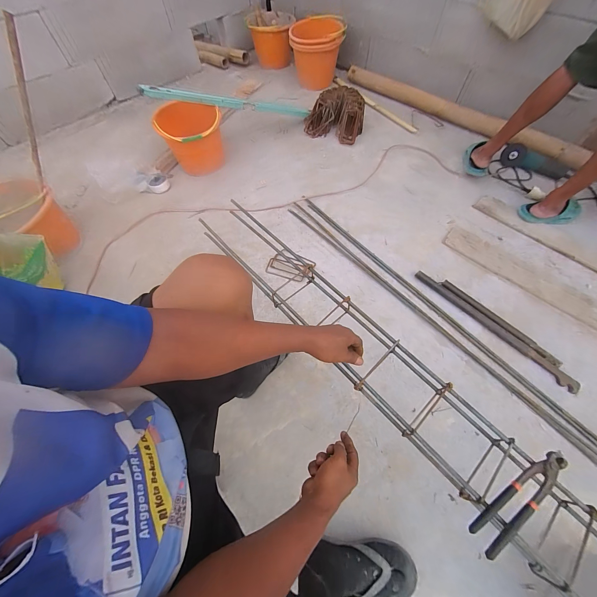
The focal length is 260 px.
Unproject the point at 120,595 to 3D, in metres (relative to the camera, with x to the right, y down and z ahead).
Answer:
(-0.147, 0.245, 0.213)

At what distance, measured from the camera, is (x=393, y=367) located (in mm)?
805

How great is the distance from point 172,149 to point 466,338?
1.744m

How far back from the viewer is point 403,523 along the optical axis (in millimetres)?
618

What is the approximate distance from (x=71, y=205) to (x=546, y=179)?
7.417ft

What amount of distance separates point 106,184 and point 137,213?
0.176 m

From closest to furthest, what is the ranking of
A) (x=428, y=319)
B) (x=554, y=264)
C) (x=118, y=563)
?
(x=118, y=563) → (x=428, y=319) → (x=554, y=264)

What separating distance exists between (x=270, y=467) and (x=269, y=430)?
0.088m

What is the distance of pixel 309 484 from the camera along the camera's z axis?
413 millimetres

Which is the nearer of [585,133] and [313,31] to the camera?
[585,133]

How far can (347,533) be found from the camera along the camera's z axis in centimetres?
59.6

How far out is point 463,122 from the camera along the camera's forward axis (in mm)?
1512

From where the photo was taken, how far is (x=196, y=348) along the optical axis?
1.046ft

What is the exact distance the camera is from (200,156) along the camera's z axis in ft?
5.055

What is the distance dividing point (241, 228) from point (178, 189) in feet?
1.440

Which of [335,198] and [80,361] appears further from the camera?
[335,198]

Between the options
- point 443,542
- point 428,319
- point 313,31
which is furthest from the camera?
point 313,31

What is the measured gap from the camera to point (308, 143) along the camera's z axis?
145.6cm

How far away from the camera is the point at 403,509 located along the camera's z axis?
634mm

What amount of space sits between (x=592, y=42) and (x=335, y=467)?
4.548 feet

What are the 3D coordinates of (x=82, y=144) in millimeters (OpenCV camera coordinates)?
(-1259, -900, 1506)

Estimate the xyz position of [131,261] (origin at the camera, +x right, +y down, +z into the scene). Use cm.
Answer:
(-74.5, -16.3, 115.0)

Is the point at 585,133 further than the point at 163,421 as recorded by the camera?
Yes
